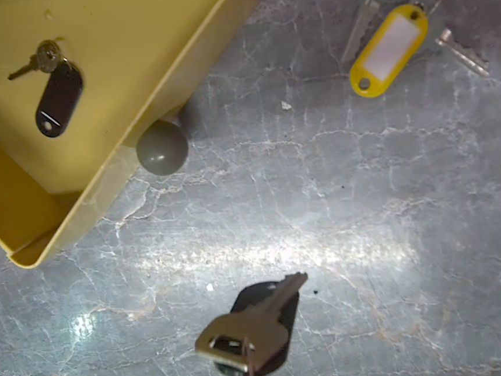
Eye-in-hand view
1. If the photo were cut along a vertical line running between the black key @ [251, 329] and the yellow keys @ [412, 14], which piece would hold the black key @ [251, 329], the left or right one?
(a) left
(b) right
(a)
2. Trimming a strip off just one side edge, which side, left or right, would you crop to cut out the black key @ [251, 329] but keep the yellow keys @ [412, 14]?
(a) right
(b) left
(b)
